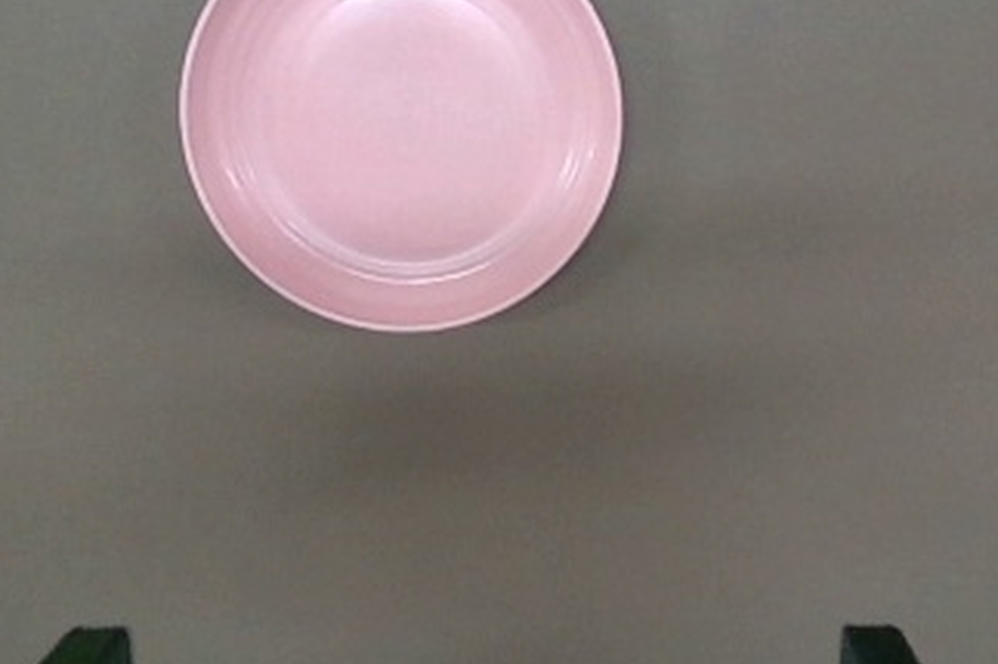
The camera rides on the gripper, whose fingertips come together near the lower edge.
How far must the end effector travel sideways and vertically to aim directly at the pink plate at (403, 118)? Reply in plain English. The sideways and vertical offset from the gripper's axis to the pink plate is 6.6 centimeters left and 6.6 centimeters up.
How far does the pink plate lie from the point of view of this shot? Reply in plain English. The pink plate sits 56.0 centimeters from the camera.
